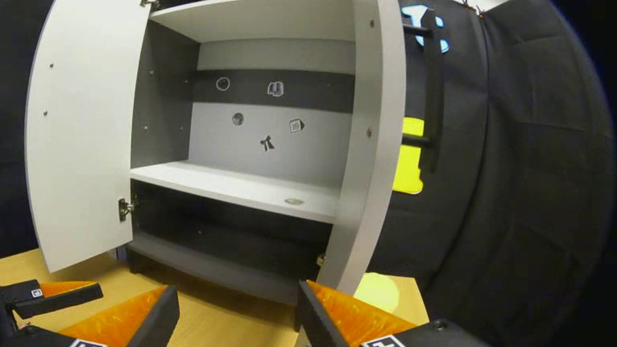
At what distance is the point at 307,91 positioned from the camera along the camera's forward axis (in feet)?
2.106

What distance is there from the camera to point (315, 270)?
0.665 meters

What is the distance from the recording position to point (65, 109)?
0.934 ft

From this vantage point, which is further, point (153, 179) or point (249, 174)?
point (249, 174)

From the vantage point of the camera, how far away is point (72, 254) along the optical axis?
343 millimetres

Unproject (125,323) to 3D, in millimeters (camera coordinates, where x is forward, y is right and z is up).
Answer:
(75, -75, -79)

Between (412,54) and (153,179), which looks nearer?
(153,179)

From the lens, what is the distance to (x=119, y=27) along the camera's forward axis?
34.7 centimetres

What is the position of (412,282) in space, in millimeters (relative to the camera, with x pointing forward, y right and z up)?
(786, 391, -414)

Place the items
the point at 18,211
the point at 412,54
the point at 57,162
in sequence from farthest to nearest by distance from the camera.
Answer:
the point at 412,54 > the point at 18,211 > the point at 57,162

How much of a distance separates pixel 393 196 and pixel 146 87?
3.056ft

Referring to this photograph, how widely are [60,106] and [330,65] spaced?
61.9 cm

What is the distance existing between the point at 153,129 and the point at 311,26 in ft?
1.601

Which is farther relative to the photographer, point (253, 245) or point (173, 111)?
point (253, 245)

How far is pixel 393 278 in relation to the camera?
0.821 m

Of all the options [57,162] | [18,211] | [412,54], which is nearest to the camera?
[57,162]

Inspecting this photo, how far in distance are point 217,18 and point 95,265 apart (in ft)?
2.858

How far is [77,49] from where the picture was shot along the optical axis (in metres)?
0.268

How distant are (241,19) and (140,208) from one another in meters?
0.603

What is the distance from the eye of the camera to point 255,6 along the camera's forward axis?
42.9 centimetres

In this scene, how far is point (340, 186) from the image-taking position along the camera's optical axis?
2.223 feet

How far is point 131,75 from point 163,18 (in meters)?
0.191

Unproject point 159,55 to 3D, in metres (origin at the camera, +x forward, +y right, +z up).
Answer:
(0.502, -0.347, 0.343)
